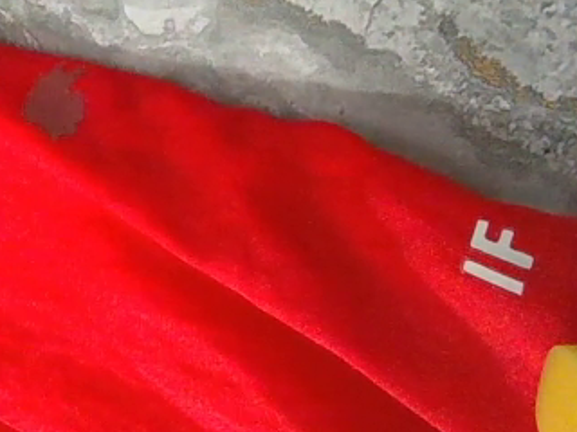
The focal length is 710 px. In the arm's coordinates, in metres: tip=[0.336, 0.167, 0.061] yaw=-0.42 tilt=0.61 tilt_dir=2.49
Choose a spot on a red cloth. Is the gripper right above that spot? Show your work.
Red cloth: at (195, 324)
Spot straight below the gripper: (339, 277)
Offset right in the picture ~ -0.032 m
Offset up in the picture ~ -0.022 m
Picture right, in the arm's axes = (cos(yaw), sin(yaw)) = (cos(-0.42), sin(-0.42)) = (0.913, -0.408)
Picture up, in the arm's axes = (-sin(yaw), cos(yaw)) = (0.408, 0.913)
Move = offset right * picture right + offset up * picture up = -0.032 * (0.913, -0.408) + (-0.022) * (0.408, 0.913) = (-0.038, -0.007) m
Goal = tip + move = (0.336, 0.167) + (-0.038, -0.007) = (0.298, 0.160) m
Distance to move = sqrt((-0.038)**2 + (-0.007)**2) = 0.039 m
Lined up (within 0.02 m)? 0.039 >= 0.02, so no
